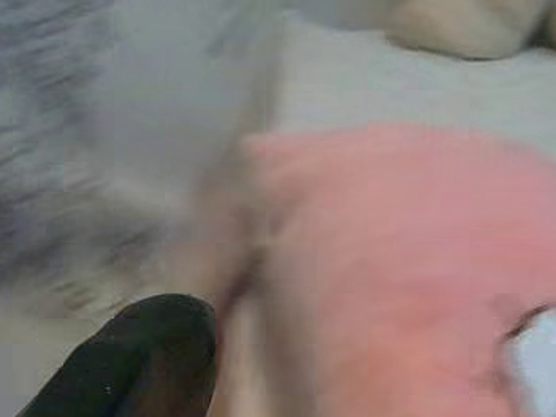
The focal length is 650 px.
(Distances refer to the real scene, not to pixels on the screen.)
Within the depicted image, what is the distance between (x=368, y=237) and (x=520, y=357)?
106 mm

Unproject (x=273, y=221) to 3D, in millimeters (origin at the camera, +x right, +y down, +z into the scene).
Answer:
(-2, 8, 393)

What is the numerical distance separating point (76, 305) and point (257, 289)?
0.157m

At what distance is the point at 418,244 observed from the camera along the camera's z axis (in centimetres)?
31.0

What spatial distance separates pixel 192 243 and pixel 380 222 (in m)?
0.095

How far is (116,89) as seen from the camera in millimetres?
293

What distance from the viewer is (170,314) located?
9.4 centimetres

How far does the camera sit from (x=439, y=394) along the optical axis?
9.02 inches

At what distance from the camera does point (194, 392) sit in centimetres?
9.4

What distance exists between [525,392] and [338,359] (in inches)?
2.92

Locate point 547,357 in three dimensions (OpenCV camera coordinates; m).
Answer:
(0.105, 0.058, 0.239)

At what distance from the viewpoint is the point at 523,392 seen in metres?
0.225

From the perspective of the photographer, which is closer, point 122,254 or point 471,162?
point 122,254

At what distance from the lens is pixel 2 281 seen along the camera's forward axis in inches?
8.03

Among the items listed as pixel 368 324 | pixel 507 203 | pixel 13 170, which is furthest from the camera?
pixel 507 203

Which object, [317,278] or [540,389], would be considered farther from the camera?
[317,278]

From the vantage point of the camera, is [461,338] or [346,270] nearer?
[461,338]

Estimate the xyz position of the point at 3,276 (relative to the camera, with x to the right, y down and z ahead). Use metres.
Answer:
(-0.080, 0.021, 0.204)

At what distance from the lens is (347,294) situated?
0.287m

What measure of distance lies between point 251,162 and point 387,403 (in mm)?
253

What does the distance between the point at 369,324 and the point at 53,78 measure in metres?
0.152

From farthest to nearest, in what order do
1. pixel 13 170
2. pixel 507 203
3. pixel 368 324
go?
1. pixel 507 203
2. pixel 368 324
3. pixel 13 170

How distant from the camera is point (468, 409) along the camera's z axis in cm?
22.2
